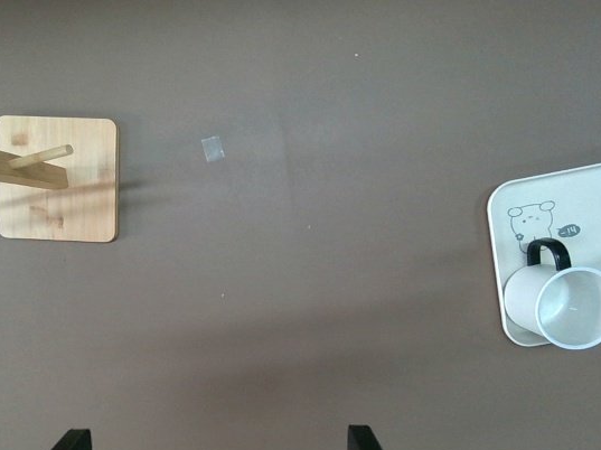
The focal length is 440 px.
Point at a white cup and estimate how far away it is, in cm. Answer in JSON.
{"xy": [555, 301], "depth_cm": 56.8}
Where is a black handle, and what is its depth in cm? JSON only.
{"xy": [553, 245], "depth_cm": 50.4}
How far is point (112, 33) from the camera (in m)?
0.556
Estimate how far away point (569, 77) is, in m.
0.539
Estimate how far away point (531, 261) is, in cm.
55.4
